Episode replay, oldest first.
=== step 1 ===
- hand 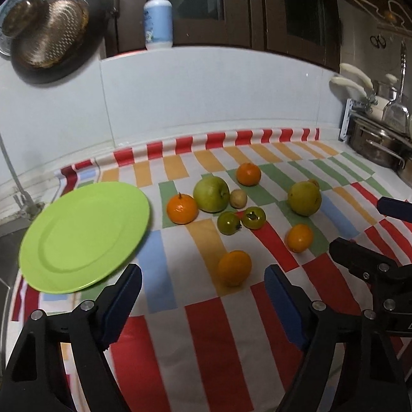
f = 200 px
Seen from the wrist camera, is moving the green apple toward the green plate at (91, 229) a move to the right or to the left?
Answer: left
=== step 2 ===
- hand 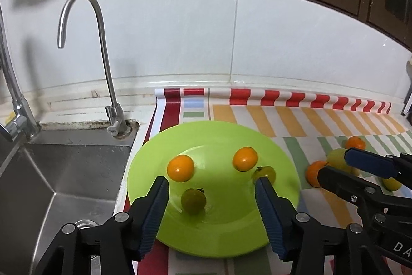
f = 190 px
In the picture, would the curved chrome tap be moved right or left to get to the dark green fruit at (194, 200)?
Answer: right
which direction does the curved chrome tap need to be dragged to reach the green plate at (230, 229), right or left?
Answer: right
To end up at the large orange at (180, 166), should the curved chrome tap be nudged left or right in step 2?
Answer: right
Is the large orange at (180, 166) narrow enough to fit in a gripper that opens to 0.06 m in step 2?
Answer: yes
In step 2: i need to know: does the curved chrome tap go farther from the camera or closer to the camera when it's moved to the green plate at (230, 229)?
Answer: closer
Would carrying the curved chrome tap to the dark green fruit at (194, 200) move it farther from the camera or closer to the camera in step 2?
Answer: closer
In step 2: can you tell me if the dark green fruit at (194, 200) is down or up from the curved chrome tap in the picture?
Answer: down
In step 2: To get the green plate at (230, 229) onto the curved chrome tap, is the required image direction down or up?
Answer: up
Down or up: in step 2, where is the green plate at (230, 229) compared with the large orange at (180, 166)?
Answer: down
